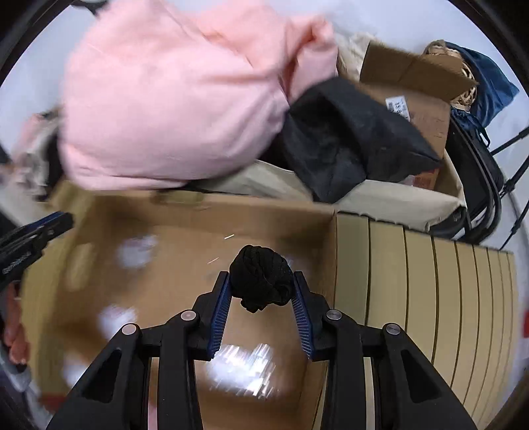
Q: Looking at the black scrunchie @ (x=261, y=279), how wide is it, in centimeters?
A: 3.5
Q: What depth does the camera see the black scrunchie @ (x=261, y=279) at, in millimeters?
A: 106
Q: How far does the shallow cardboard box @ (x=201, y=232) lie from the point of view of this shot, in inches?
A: 8.9
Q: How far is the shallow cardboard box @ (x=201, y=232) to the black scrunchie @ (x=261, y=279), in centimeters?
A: 13.9
